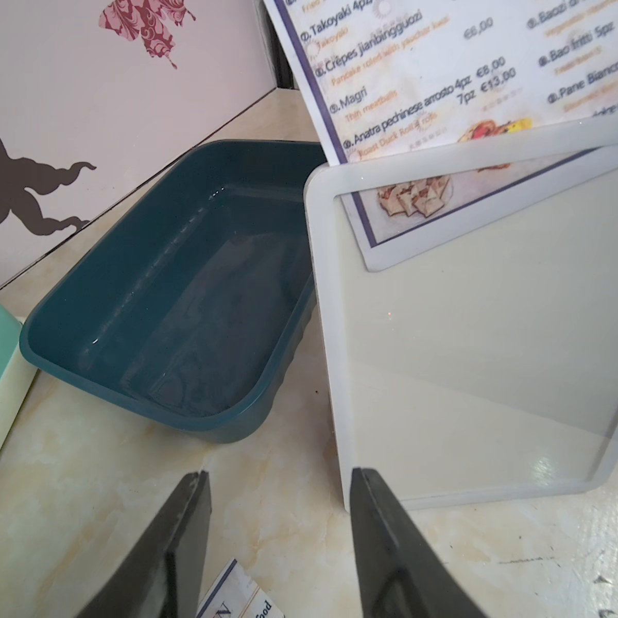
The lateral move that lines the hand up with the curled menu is 0.048 m to the right.
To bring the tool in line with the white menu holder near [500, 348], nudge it right.
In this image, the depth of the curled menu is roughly 0.119 m.
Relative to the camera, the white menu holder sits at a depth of 0.159 m.
